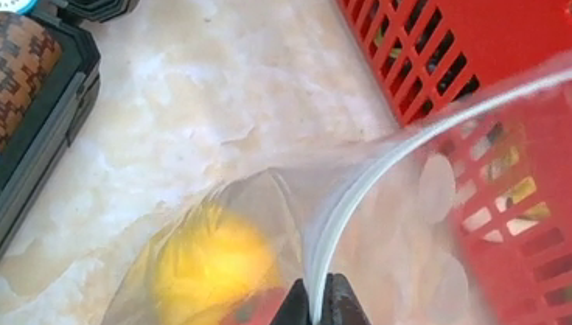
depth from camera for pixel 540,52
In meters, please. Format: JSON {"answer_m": 0.298}
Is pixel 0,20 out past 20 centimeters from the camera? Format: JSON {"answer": true}
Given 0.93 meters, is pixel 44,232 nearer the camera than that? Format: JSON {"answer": true}
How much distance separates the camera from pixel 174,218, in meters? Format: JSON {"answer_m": 0.398}
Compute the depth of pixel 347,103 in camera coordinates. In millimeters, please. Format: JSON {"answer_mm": 465}
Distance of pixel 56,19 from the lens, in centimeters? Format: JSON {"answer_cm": 37.5}
